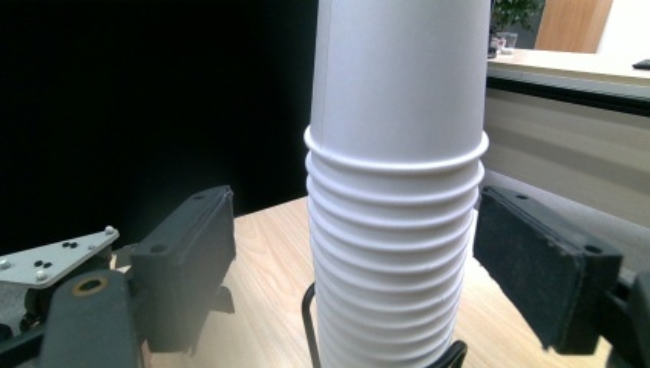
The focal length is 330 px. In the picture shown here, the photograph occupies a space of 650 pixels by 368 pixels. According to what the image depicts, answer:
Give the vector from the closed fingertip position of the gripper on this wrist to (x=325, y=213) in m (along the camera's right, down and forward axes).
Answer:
(-0.008, 0.008, 0.046)

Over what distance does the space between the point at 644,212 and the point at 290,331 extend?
4.607 ft

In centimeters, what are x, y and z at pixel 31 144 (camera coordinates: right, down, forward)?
(-74.0, -9.7, 83.5)

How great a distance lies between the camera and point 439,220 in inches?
5.52

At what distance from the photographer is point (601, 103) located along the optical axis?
875 millimetres

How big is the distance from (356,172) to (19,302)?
0.251 meters

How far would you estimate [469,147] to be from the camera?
13.6cm

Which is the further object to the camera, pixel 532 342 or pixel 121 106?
pixel 121 106

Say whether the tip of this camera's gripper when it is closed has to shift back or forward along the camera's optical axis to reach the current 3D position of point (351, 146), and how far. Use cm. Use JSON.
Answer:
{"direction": "forward", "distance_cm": 2.2}

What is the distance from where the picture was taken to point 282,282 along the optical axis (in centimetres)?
42.4

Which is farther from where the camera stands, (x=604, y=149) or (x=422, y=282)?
(x=604, y=149)

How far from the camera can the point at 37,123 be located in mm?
823

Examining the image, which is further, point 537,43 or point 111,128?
point 537,43

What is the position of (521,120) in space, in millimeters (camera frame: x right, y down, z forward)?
(853, -272, 1429)

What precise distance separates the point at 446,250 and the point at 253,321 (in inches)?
11.30

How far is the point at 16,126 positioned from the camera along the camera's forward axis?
31.81 inches

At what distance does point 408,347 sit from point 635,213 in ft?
4.800

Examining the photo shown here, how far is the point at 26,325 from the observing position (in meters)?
0.231

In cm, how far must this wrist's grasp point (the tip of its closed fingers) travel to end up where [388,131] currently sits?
3.4

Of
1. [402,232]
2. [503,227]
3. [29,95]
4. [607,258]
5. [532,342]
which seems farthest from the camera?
[29,95]

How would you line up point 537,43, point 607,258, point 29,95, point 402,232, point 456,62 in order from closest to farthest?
point 607,258 < point 456,62 < point 402,232 < point 29,95 < point 537,43

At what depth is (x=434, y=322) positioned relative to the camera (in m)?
0.172

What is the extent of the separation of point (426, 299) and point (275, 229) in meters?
0.389

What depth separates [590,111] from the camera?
48.07 inches

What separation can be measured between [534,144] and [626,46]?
2.766 meters

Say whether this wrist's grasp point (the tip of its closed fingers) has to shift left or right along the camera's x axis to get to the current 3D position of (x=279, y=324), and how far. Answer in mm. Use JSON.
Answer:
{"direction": "left", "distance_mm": 58}

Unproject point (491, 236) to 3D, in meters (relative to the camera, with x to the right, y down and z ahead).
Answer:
(0.048, 0.015, 0.096)
